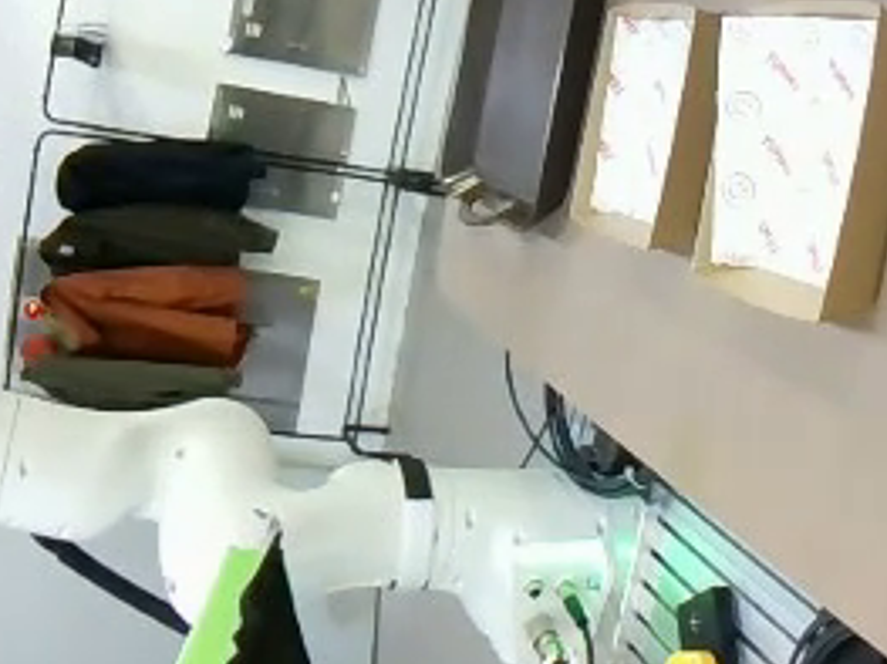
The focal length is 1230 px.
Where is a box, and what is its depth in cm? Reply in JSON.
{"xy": [861, 200], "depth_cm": 53.3}
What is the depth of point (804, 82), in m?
0.593
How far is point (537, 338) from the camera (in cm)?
91.7
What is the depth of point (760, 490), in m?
0.606
